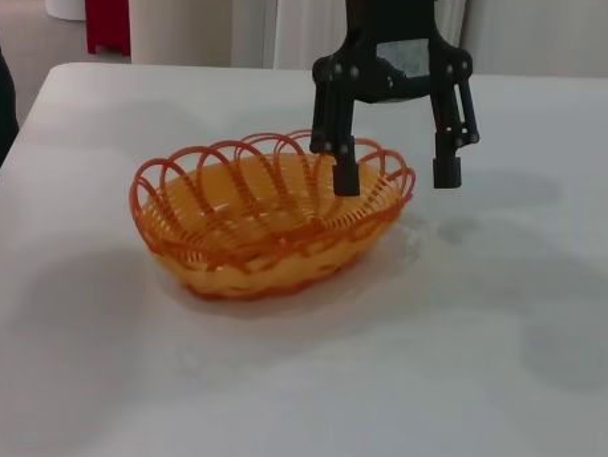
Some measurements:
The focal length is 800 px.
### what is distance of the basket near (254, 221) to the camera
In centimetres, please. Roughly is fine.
51

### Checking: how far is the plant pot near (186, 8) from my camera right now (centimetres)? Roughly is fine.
230

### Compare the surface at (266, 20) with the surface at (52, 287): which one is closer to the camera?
surface at (52, 287)

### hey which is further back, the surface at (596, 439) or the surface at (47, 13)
surface at (47, 13)

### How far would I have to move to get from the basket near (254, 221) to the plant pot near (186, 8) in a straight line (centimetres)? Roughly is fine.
192

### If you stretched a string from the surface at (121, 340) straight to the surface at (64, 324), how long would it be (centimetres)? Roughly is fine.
3

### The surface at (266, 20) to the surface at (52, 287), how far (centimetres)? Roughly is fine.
170

